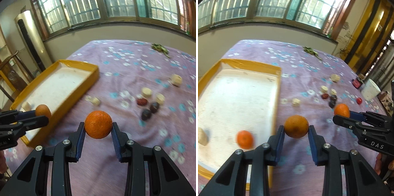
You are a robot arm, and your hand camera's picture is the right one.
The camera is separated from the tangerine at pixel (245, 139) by 129 mm.
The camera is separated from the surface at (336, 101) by 310 mm.
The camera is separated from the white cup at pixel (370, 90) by 377 mm.
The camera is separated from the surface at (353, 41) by 1142 mm.
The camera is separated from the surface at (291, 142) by 180 mm.
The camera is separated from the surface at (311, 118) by 237 mm.
